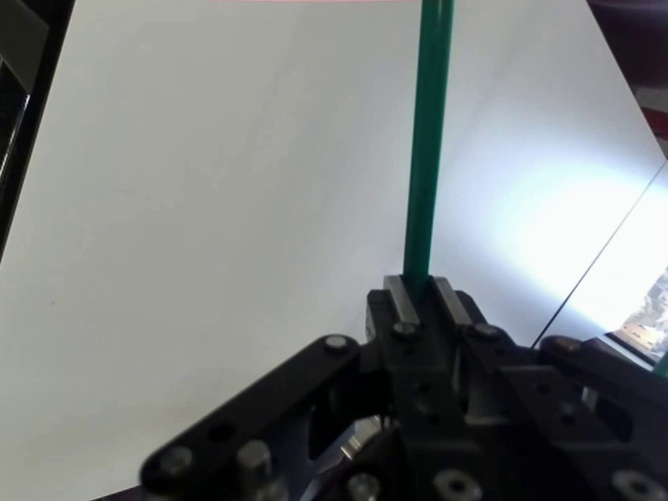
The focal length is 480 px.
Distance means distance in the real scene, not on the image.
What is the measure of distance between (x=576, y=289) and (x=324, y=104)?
1.320m

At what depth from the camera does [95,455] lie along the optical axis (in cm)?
48.9

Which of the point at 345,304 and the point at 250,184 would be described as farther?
the point at 345,304

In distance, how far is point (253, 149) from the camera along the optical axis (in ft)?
1.328

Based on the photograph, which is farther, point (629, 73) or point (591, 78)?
point (629, 73)

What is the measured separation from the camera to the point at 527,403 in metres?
0.091

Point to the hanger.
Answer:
[429, 140]

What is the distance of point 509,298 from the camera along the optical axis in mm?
1105

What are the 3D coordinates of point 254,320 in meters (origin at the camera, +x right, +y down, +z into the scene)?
(-0.090, 0.079, 0.534)

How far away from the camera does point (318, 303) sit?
60.1 cm

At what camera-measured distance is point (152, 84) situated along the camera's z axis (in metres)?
0.321

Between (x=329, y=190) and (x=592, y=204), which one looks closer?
(x=329, y=190)

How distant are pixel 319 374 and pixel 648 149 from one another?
1315mm

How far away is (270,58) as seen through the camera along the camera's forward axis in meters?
0.368

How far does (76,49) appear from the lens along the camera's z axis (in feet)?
0.922

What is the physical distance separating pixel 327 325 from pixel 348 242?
0.138 m

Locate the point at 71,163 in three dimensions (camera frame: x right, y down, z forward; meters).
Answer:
(-0.176, -0.058, 0.315)

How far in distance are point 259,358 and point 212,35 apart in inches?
14.97
